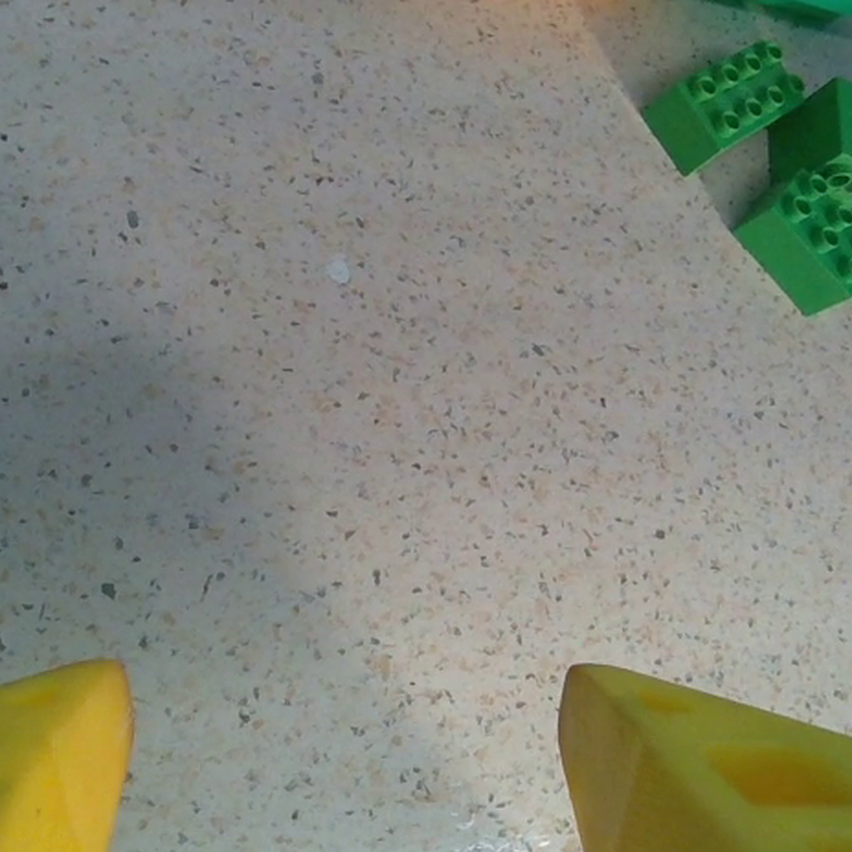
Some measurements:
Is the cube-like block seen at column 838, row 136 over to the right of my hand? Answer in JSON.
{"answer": true}
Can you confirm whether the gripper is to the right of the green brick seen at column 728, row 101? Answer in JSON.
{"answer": false}
